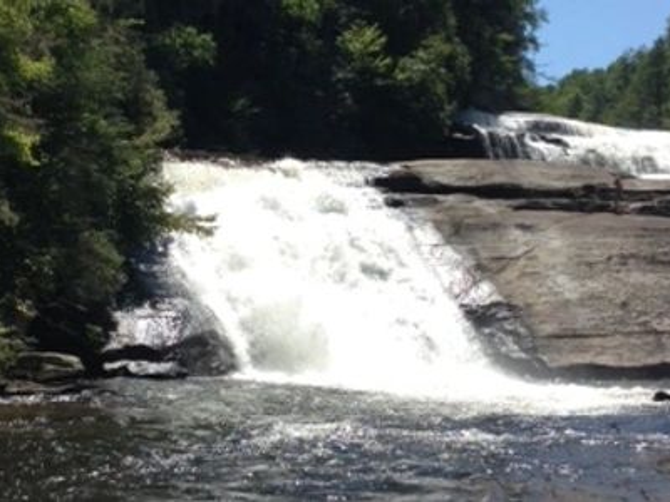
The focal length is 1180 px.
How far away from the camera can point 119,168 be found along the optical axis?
23425 millimetres

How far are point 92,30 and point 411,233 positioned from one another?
902 centimetres

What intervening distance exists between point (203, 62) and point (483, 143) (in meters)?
11.2

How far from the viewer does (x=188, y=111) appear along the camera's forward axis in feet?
138

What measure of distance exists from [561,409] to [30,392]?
823 centimetres

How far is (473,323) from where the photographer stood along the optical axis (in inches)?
996

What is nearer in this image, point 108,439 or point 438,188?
point 108,439

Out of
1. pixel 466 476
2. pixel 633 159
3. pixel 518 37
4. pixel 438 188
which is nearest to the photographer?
pixel 466 476

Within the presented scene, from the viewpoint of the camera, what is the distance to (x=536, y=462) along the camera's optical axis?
44.4 feet

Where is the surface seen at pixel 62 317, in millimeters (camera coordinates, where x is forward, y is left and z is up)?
(21903, 5066, -1232)

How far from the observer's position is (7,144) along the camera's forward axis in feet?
57.5

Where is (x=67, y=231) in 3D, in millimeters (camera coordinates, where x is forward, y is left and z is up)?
(20802, 4722, 341)

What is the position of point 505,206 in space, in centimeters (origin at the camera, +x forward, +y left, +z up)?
(2969, -424, 111)

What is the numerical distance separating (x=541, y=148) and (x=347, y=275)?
18.0 meters

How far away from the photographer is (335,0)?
48.0 meters

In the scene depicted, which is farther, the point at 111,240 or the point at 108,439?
the point at 111,240

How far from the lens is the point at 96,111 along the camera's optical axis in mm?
22635

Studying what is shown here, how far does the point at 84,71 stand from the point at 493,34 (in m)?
37.2

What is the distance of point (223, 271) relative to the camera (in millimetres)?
25476

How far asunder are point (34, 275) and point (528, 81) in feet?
195

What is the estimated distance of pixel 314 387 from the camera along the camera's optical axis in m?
20.3

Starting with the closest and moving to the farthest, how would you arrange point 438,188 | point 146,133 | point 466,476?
point 466,476 < point 146,133 < point 438,188

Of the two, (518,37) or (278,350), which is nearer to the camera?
(278,350)
